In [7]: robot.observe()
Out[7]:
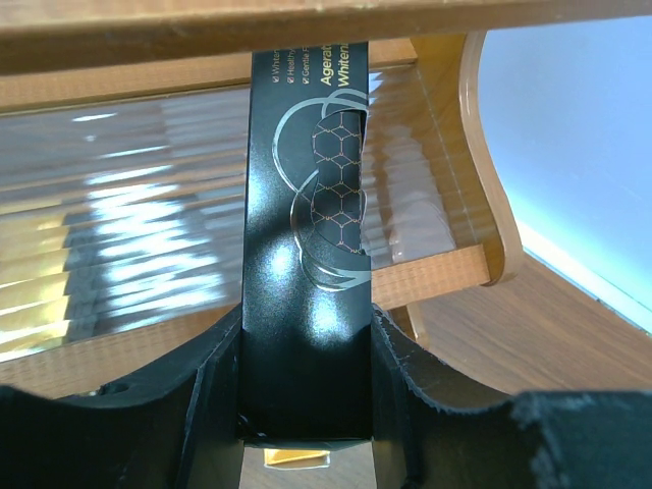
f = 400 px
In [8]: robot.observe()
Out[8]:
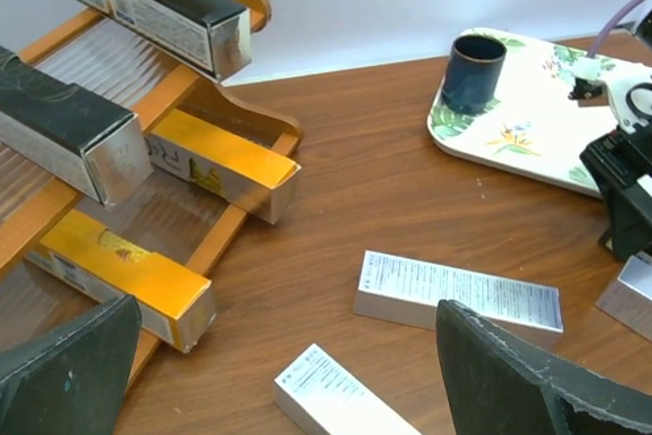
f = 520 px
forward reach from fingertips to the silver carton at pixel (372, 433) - 4.6 cm
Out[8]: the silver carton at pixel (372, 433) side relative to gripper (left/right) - right
